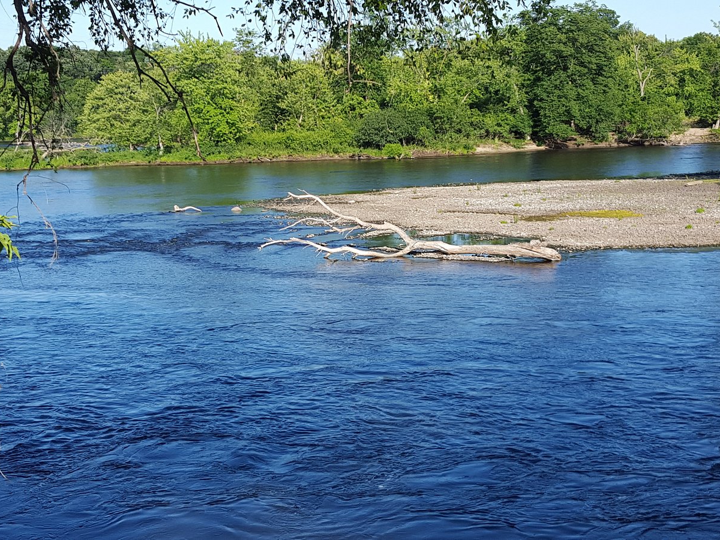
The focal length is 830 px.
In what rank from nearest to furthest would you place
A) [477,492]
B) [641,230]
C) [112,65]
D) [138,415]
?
[112,65]
[477,492]
[138,415]
[641,230]

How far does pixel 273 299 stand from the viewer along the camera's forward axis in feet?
82.3

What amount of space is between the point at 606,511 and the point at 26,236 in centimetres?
3721

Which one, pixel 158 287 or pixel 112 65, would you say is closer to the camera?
pixel 112 65

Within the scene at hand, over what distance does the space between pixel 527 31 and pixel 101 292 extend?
59.0 meters

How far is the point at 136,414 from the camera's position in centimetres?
1530

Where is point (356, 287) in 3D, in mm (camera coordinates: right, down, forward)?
(-124, 567, 26515)

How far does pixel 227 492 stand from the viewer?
1216 cm

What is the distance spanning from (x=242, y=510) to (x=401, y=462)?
8.88ft

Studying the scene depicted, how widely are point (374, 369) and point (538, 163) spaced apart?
64.7 m

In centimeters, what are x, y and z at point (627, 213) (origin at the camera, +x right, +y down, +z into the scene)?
(1288, -272, 3981)

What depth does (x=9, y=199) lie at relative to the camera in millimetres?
57198

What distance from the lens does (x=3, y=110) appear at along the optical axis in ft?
30.2

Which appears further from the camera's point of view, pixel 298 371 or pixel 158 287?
pixel 158 287

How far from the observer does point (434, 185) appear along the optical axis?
6076 centimetres

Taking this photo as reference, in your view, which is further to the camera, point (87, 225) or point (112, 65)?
point (87, 225)

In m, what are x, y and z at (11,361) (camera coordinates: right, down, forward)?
(-8.06, 2.11, 19.09)

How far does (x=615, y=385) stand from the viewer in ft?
53.0

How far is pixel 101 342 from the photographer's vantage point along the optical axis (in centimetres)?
2052

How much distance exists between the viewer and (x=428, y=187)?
59.1 m

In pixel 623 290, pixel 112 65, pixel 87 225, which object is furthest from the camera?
pixel 87 225

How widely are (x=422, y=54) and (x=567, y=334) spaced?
443 inches

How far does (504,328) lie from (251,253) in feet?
53.0
